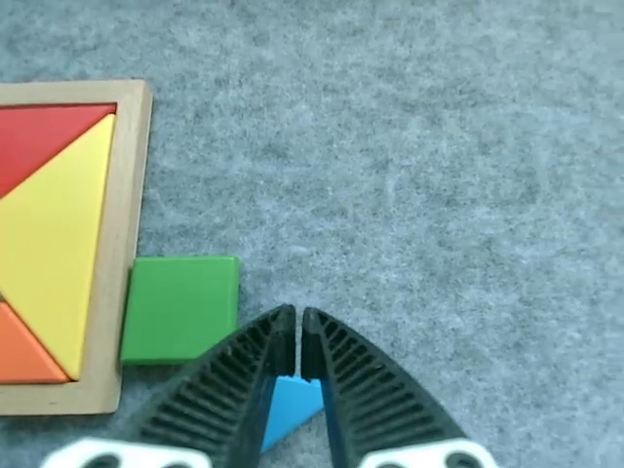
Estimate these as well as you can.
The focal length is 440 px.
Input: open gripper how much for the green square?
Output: 36mm
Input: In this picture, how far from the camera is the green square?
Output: 144mm
